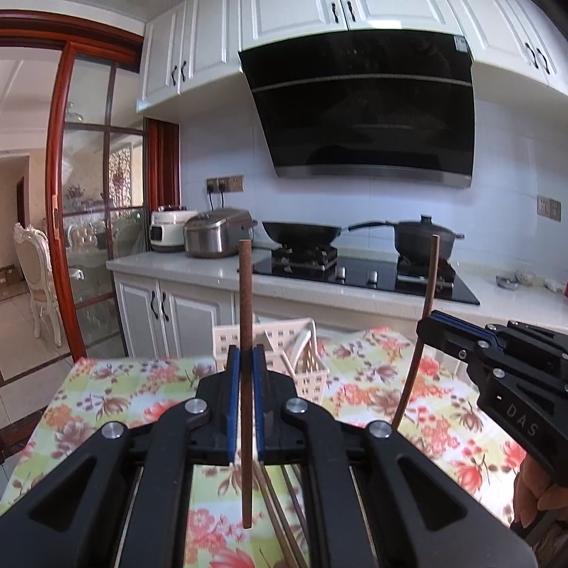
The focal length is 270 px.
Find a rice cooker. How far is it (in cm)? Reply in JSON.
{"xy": [217, 234], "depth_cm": 115.3}
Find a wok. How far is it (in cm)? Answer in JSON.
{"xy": [300, 232], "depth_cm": 90.1}
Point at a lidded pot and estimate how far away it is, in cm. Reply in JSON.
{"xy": [425, 236], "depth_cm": 69.8}
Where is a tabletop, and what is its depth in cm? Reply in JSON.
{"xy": [126, 393], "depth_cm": 43.7}
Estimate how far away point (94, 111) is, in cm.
111.7
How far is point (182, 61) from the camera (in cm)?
96.9
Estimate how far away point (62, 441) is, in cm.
29.9
